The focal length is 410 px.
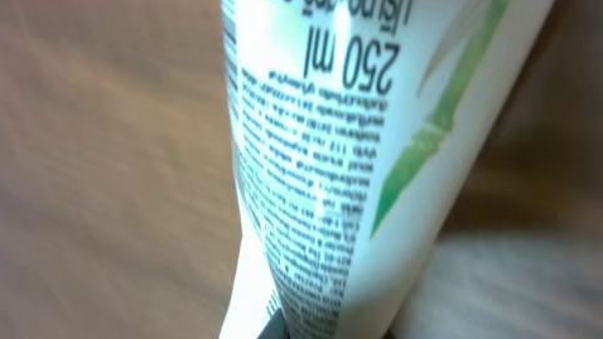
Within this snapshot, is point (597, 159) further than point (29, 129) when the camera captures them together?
No

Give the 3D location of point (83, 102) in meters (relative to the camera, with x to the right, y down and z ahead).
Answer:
(-0.075, -0.023, 0.147)

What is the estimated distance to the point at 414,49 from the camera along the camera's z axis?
0.06 m

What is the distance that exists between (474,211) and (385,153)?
0.166 ft

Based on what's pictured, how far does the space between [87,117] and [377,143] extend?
12.4 cm

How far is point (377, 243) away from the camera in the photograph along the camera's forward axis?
0.07 m

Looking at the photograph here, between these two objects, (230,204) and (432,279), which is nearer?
(432,279)

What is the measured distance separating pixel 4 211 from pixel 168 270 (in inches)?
3.78

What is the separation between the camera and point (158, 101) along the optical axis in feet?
0.43

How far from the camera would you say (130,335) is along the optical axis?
7.36 inches

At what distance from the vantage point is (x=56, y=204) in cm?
17.6

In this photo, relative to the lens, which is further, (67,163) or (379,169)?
(67,163)

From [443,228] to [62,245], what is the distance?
164 millimetres

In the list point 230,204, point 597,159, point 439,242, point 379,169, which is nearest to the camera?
point 379,169

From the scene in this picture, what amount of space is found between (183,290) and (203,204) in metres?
0.04

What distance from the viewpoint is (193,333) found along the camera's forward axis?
0.17 metres

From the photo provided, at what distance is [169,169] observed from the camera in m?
0.14

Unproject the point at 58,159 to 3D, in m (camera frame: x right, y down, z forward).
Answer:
(-0.094, -0.004, 0.164)

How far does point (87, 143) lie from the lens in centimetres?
15.3

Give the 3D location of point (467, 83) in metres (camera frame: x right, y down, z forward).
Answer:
(0.026, -0.013, 0.062)

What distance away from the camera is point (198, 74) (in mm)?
121

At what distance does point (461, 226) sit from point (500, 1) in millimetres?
58

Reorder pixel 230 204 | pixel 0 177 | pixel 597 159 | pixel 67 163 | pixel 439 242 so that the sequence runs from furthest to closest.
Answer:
pixel 0 177 > pixel 67 163 > pixel 230 204 > pixel 439 242 > pixel 597 159
